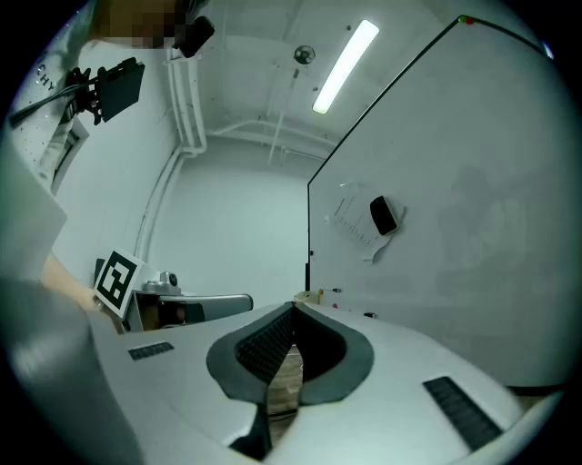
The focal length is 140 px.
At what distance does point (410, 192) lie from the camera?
0.929 ft

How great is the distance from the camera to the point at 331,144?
2273 millimetres

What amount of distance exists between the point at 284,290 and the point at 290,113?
286.1 centimetres

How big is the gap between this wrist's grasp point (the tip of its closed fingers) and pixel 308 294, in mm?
634

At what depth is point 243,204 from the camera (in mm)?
2046

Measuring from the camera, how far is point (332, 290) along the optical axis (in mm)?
595

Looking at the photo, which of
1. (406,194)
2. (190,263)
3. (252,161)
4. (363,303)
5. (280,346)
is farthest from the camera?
(252,161)

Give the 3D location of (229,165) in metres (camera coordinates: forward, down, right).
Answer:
(2.108, -1.144, -1.103)

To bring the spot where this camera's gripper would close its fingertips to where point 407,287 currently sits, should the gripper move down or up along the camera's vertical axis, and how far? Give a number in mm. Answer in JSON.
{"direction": "down", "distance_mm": 98}

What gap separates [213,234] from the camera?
1.82 metres

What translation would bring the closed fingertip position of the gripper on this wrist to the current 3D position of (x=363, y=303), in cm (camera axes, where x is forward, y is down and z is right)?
(32.1, 20.7, 25.8)

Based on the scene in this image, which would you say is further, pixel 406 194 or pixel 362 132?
pixel 362 132

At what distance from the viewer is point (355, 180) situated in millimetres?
496

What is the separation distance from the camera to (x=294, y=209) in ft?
7.47

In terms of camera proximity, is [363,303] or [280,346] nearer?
[280,346]

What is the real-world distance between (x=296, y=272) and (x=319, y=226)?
147.2 cm

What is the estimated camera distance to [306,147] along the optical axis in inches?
88.44

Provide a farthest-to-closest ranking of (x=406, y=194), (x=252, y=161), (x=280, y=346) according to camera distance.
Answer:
(x=252, y=161), (x=406, y=194), (x=280, y=346)

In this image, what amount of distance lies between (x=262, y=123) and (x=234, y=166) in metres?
0.88

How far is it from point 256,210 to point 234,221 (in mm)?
389

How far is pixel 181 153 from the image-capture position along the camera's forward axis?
1651 millimetres

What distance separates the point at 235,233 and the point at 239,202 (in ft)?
1.68

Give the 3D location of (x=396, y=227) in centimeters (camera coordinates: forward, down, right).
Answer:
(32.0, -1.1, 27.8)

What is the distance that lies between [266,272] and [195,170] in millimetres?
2067

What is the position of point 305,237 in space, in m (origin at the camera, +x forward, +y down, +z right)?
(2.224, 0.096, 0.192)

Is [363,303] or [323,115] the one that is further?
[323,115]

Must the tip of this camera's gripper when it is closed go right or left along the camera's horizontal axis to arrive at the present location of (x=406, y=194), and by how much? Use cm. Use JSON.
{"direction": "right", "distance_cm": 30.6}
